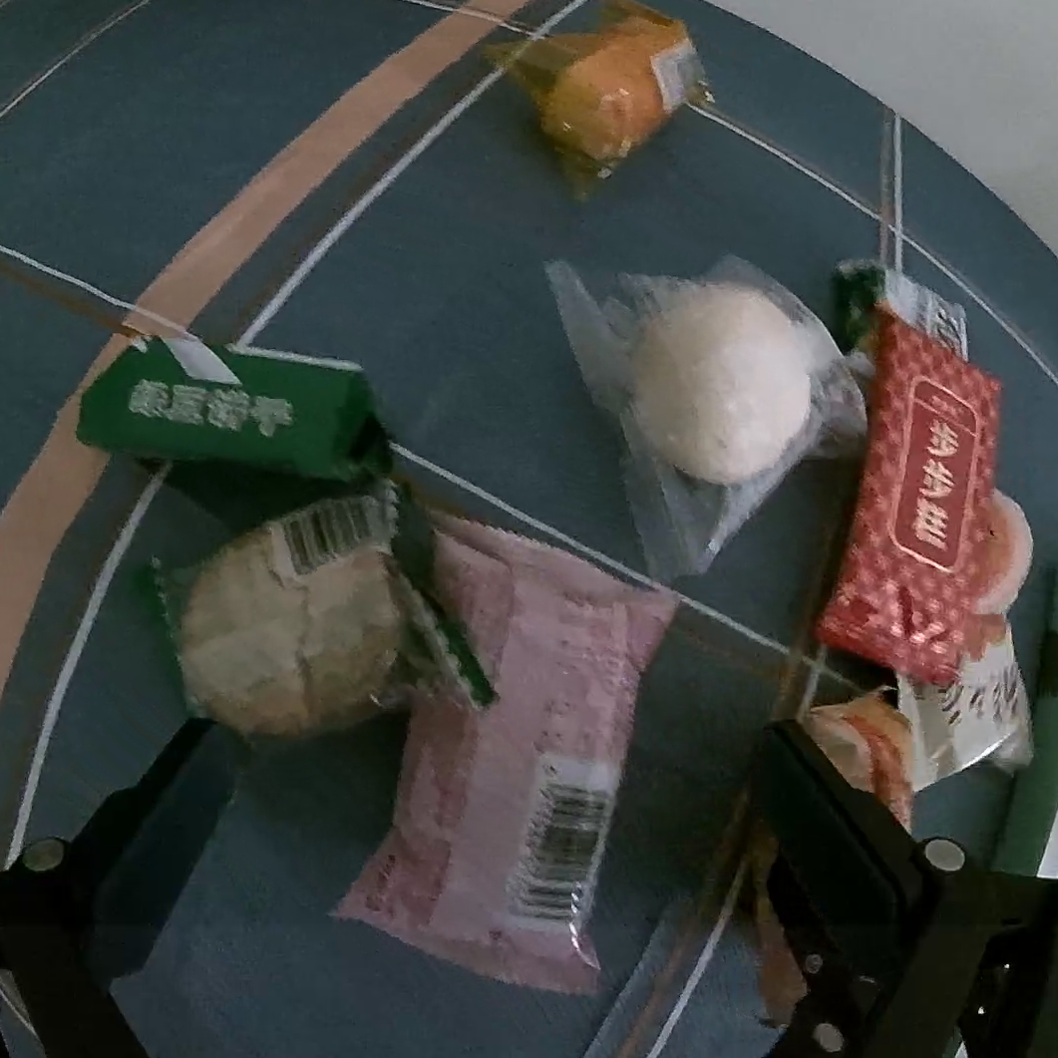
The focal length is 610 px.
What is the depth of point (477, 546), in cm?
14.5
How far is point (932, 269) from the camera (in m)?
0.222
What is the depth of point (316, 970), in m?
0.131
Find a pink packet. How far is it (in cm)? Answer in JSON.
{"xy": [483, 875], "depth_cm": 11.3}
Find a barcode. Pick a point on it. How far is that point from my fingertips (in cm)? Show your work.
Where the fingertips would meet: pixel (487, 709), depth ≈ 13.1 cm
Barcode: pixel (333, 528), depth ≈ 13.7 cm
Forward = object depth − fingertip depth = 13.7 − 13.1 = 0.6 cm
Right of the fingertips ≈ -3.5 cm
Down from the fingertips ≈ -4.0 cm
Straight-line distance = √(forward² + right² + down²) = √(0.6² + (-3.5)² + (-4.0)²) = 5.3 cm
